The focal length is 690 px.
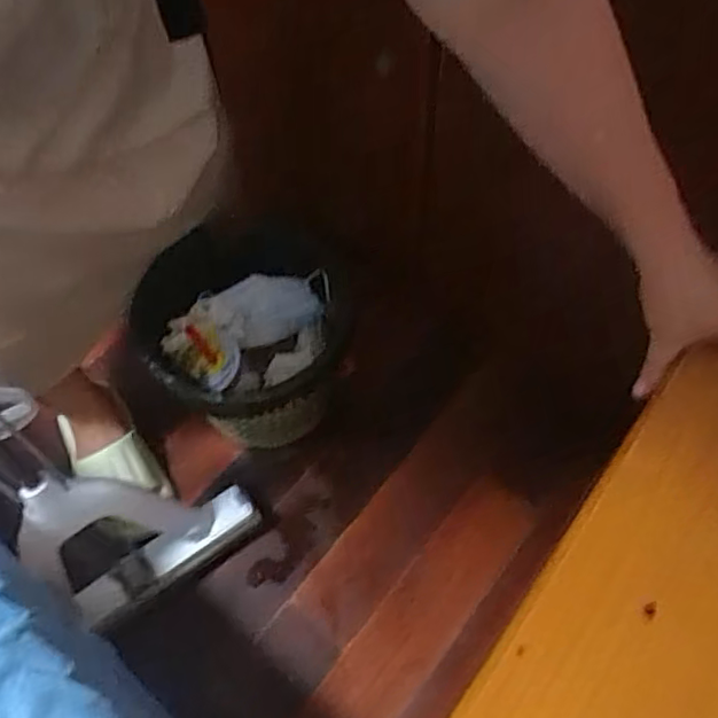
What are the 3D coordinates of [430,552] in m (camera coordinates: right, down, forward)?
(0.097, 0.262, 0.941)

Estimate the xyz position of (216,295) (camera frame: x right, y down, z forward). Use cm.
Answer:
(-19.7, -8.8, 95.4)

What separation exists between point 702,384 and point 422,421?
491 mm

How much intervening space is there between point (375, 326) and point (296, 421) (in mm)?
185

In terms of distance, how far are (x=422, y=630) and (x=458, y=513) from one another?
16.1 centimetres

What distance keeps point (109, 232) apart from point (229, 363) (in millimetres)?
210

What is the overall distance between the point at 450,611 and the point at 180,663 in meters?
0.405

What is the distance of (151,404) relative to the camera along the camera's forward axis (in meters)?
1.084

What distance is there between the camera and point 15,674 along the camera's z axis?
0.559 metres

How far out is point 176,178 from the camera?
763 mm

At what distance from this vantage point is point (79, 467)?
37.33 inches

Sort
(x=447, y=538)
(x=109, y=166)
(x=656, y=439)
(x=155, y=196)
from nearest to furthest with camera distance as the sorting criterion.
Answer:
(x=656, y=439), (x=109, y=166), (x=155, y=196), (x=447, y=538)

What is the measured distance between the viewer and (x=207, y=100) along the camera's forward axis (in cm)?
71.9

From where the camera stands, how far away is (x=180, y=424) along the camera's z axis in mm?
1075

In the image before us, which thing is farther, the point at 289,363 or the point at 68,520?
the point at 289,363

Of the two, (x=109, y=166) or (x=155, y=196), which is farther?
(x=155, y=196)

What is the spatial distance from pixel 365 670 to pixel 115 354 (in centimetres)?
59.5

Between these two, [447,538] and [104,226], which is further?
[447,538]

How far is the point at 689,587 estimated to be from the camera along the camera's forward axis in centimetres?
43.1

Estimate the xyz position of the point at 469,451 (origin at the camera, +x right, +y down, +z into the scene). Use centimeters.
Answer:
(14.8, 12.3, 92.6)

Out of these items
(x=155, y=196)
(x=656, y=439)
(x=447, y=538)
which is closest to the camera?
(x=656, y=439)

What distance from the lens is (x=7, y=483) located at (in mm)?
696

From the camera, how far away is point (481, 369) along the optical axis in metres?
0.912
